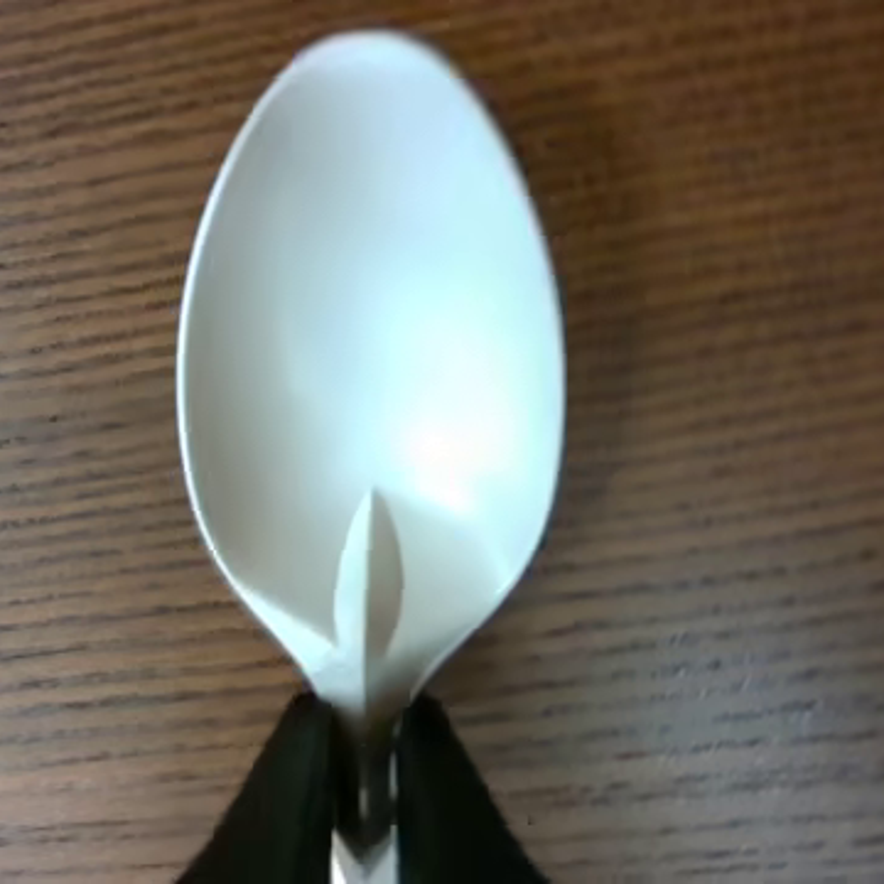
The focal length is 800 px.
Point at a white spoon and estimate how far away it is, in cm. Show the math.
Pixel: (372, 369)
Endpoints: (178, 389), (563, 389)
Span in the image = 563 - 178 = 385 px
Physical span ≈ 4.0 cm
Distance = focal length * physical span / span in the image = 800 * 4.0 / 385 = 8.3 cm
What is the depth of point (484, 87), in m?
0.080
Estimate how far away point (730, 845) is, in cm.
10.0
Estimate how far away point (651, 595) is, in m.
0.093
